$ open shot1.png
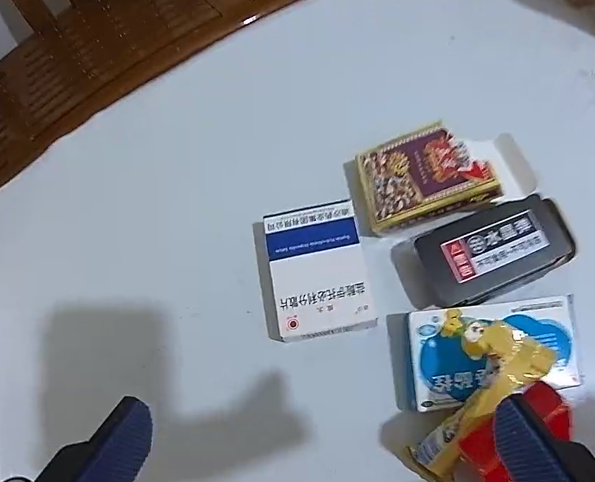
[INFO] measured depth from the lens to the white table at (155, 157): 35.1 cm
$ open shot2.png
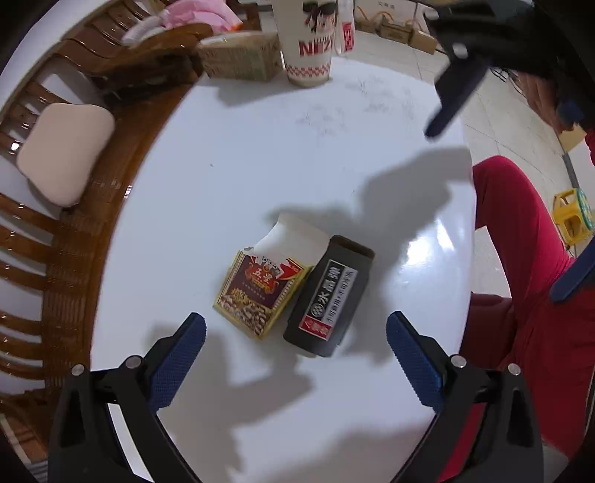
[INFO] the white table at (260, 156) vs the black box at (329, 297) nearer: The black box
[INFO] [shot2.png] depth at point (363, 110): 27.0 cm
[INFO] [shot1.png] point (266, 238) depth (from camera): 28.6 cm
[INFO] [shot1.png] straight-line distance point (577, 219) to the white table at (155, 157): 34.2 cm
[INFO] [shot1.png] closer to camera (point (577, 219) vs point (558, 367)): Point (558, 367)
